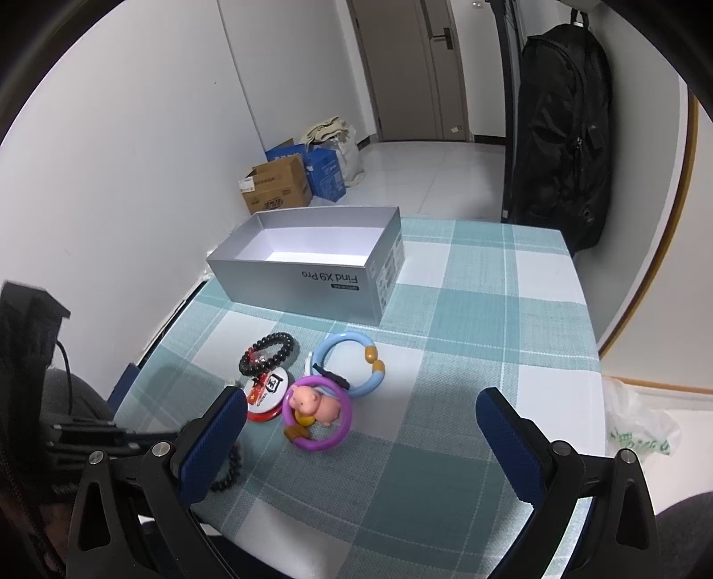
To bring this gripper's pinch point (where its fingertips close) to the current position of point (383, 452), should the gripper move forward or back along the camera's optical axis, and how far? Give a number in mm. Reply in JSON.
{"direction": "forward", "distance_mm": 25}

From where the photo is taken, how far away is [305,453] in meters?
0.161

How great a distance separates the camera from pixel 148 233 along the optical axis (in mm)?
739

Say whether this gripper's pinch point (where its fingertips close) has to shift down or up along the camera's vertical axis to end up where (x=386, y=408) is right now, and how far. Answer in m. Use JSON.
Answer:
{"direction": "down", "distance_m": 0.030}

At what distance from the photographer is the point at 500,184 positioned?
127.1cm

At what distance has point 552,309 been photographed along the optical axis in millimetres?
197

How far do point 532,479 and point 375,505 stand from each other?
4.26 inches

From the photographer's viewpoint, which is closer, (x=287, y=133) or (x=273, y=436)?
(x=273, y=436)

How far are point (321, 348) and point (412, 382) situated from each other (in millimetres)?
74

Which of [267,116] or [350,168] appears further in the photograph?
[350,168]

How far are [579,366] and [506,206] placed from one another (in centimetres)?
97.6

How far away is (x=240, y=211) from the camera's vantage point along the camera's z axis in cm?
112.7

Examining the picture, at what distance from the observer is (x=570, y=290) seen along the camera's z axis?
0.675ft

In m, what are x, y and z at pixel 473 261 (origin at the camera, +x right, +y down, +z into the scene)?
(0.112, -0.048, 0.262)

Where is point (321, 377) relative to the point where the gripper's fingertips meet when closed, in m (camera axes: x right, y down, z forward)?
(-0.029, 0.009, 0.047)

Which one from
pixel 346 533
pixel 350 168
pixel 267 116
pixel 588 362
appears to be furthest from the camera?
pixel 350 168

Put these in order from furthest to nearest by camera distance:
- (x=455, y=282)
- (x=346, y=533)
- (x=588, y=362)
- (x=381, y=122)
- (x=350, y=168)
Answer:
(x=381, y=122) → (x=350, y=168) → (x=455, y=282) → (x=588, y=362) → (x=346, y=533)

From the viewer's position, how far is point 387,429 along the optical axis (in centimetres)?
16.5

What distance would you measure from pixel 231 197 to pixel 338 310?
44.24 inches

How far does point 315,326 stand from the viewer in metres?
0.242

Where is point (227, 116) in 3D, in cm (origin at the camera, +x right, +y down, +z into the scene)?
(-60.5, -85.8, 88.9)

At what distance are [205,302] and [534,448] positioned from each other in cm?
34.7

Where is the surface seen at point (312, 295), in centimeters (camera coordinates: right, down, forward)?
(-4.3, -1.2, 22.6)

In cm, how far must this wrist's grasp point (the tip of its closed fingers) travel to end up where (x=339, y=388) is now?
4.7

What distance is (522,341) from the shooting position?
186mm

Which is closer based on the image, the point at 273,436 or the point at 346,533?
the point at 346,533

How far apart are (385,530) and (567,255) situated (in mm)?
303
